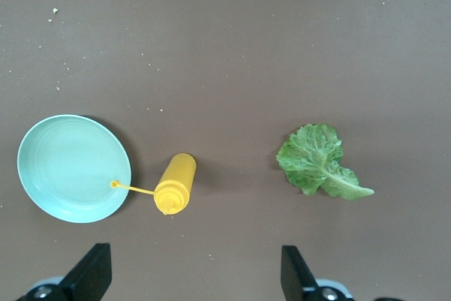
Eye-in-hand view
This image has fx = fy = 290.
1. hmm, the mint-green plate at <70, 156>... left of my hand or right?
My answer: left.
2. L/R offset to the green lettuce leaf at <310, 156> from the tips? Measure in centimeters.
Best guess: 17.2 cm to the right.
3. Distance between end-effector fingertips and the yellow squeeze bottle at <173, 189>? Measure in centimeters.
About 21.3 cm from the yellow squeeze bottle at <173, 189>.
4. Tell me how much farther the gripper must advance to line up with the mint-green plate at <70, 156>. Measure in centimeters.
Approximately 35.8 cm.
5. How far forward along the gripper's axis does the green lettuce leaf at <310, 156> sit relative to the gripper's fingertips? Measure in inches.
13.1 in along the approach axis.
